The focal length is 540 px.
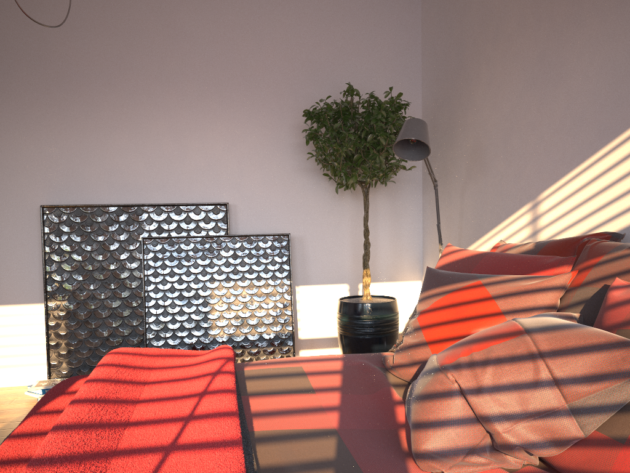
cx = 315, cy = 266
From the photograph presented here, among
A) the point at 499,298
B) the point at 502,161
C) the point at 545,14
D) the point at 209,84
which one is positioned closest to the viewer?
the point at 499,298

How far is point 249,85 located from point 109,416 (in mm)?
3050

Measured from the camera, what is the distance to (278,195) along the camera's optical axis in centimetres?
403

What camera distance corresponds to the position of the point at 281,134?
3998 millimetres

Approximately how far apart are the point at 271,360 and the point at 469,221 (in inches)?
74.0

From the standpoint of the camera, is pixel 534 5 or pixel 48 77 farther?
pixel 48 77

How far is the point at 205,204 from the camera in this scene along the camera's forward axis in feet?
12.6

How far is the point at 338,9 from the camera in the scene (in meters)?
4.01

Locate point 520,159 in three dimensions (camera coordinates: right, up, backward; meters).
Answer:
(1.09, 0.57, -2.89)

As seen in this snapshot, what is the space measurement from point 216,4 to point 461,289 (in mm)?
2918

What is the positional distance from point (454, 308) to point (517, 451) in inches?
30.9

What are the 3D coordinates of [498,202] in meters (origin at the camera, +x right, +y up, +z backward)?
(1.05, 0.37, -3.12)

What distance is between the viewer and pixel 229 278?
12.5 feet

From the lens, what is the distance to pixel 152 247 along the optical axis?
3.73 metres

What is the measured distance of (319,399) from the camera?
5.61 feet

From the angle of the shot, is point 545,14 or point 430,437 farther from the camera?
point 545,14

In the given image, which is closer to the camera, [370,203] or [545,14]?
[545,14]

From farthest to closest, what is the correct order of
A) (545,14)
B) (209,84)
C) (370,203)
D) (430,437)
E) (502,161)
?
(370,203) > (209,84) > (502,161) > (545,14) > (430,437)

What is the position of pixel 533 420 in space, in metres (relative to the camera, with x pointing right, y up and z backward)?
(0.49, -0.35, -1.24)

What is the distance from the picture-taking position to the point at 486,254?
90.6 inches

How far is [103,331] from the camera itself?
3743 millimetres

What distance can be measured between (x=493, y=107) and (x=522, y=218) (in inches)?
27.9

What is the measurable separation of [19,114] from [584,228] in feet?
11.6
